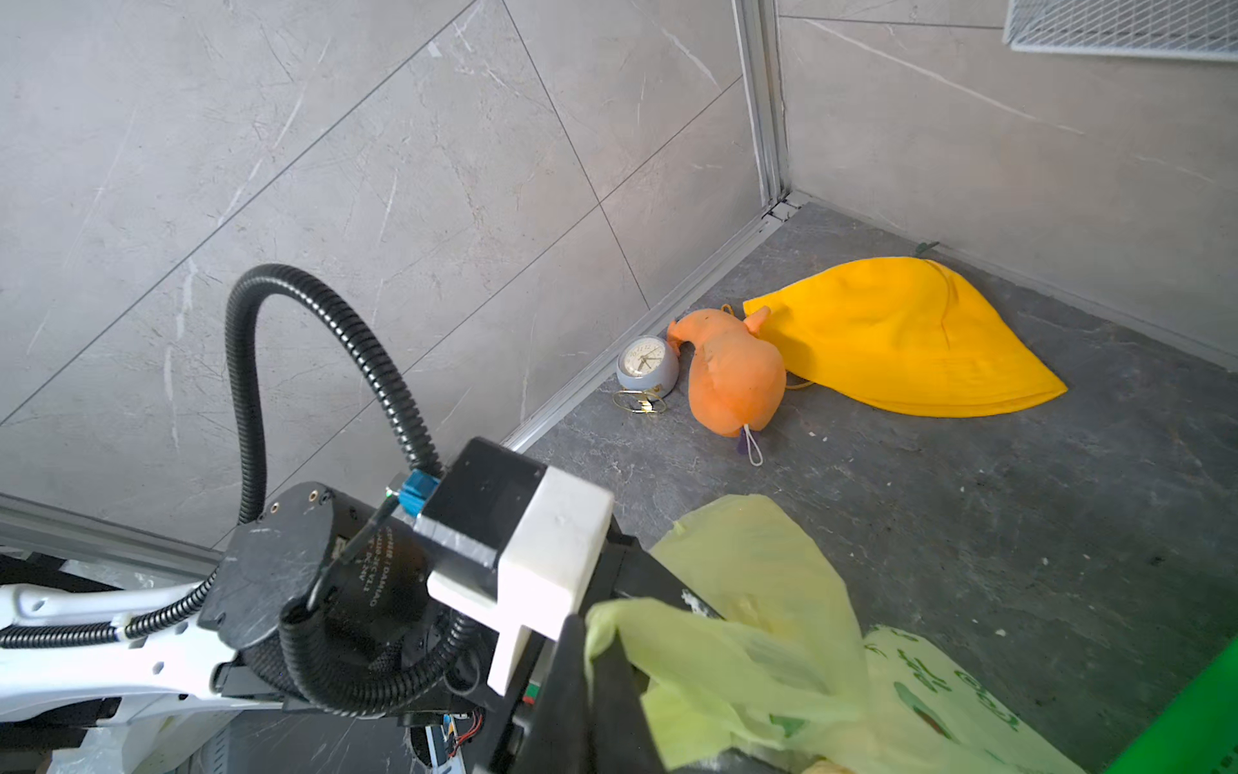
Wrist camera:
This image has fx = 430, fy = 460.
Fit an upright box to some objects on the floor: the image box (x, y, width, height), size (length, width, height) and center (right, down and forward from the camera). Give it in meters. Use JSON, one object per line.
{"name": "orange plush toy", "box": [667, 307, 119, 133], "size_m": [0.179, 0.119, 0.086], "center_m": [0.137, -0.024, 0.547]}
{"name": "gray alarm clock", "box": [616, 336, 63, 61], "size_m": [0.078, 0.072, 0.051], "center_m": [0.044, -0.020, 0.615]}

